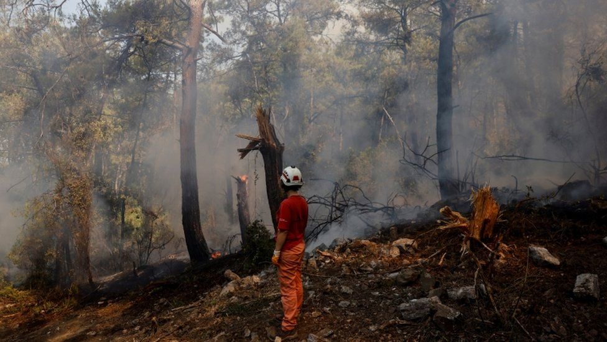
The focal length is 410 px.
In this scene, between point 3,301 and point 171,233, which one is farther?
point 171,233

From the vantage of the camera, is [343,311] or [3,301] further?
[3,301]

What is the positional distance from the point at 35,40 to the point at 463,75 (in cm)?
1941

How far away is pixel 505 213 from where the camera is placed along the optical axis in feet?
21.2

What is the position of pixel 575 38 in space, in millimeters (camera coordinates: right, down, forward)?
(9922, -4808, 14938)

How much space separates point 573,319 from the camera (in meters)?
3.80

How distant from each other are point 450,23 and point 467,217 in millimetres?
6896

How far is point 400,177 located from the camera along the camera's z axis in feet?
58.4

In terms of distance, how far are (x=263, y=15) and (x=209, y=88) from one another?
7140 mm

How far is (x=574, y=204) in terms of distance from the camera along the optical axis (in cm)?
652

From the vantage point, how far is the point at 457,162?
10.2 metres

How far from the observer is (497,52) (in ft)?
62.8

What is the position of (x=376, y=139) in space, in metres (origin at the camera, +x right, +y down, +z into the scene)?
(4.58, -1.99, 25.67)

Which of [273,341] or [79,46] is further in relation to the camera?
[79,46]

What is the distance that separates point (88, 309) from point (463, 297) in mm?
7138

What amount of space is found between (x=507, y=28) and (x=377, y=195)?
9.09 metres

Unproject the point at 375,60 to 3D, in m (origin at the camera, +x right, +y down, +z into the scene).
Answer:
(4.01, -6.17, 22.84)

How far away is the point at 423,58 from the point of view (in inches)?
817

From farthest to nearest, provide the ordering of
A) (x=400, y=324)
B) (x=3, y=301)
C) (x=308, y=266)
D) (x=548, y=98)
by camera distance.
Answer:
(x=548, y=98) → (x=3, y=301) → (x=308, y=266) → (x=400, y=324)

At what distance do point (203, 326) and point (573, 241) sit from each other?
508cm

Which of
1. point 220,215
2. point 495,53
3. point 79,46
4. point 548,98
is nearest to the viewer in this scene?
point 79,46

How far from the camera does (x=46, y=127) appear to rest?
12977 millimetres

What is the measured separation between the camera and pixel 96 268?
1489 centimetres
